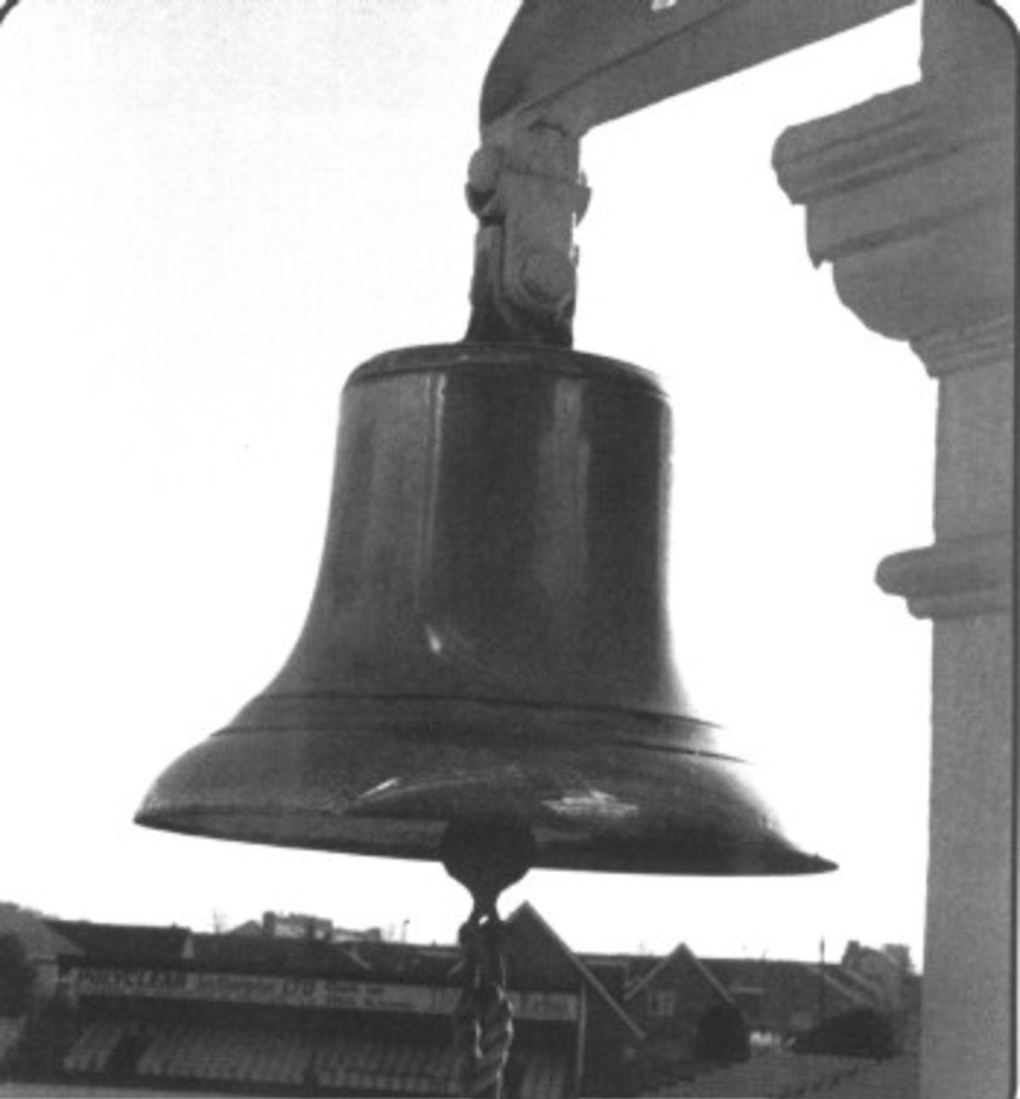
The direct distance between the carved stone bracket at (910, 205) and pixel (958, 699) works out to 24 cm.
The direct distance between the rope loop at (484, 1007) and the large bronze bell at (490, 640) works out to 17 cm.
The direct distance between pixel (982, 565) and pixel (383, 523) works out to 29 cm.
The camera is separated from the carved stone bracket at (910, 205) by 148 cm.
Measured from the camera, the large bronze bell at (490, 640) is 141 cm away.
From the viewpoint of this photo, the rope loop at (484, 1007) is 141 cm away.
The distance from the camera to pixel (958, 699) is 148 cm.
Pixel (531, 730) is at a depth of 136 cm.
